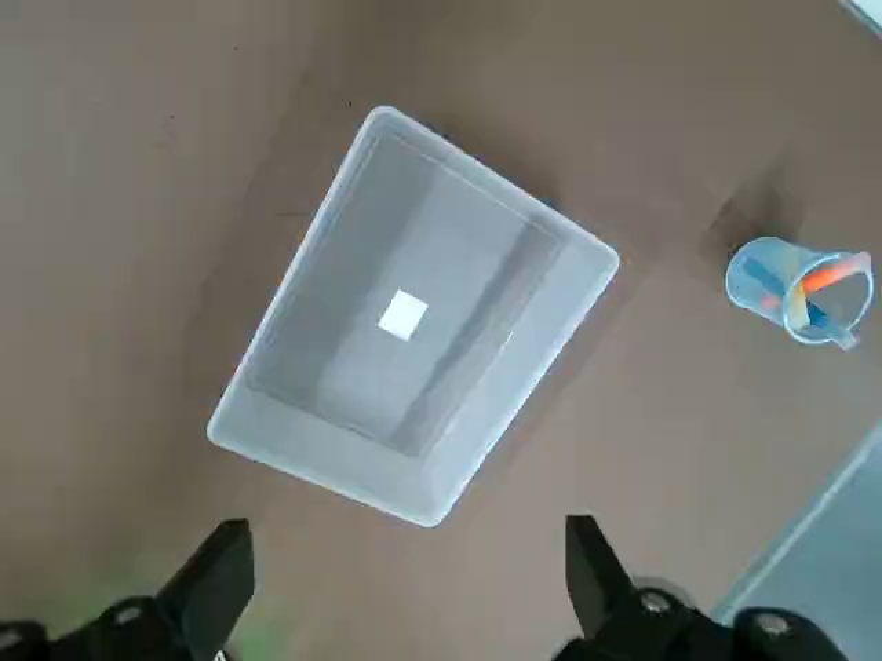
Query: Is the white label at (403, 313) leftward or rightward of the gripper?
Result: Left.
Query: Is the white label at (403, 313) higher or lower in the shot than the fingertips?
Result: Higher.
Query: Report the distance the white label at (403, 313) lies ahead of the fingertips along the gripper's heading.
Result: Approximately 40.5 cm.
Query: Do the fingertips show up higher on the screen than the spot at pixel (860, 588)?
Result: Yes.
